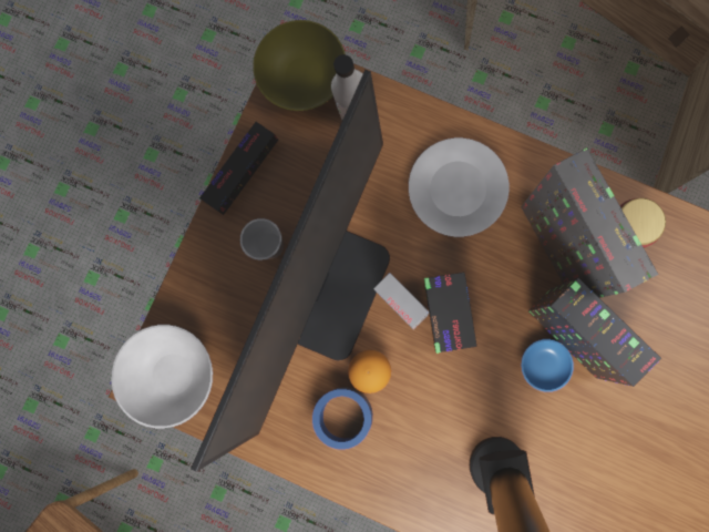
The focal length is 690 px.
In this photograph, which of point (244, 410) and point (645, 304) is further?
point (645, 304)

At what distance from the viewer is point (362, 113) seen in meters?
0.910

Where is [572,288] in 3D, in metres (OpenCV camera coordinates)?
(0.318, 0.033, 0.997)

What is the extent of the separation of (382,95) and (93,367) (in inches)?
56.81

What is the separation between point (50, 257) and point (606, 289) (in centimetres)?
187.0

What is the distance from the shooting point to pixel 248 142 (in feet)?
4.098

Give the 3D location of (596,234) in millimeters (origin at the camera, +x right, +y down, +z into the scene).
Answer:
(325, -43, 915)

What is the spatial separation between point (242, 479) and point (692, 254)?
150.9 cm

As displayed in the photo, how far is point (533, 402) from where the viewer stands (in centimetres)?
119.3

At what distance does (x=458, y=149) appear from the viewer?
123.9 centimetres

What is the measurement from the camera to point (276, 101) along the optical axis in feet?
4.108

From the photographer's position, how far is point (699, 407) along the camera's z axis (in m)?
1.167

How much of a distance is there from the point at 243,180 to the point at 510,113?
48.24 inches

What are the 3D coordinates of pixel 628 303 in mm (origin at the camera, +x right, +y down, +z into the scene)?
(483, 65, 1196)

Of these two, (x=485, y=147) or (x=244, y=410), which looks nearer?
(x=244, y=410)

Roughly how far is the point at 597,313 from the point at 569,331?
64 millimetres

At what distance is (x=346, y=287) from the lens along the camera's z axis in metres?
1.234

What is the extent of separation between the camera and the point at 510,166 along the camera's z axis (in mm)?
1240

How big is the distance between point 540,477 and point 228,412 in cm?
59.9

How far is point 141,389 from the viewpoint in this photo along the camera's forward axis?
124.4 cm
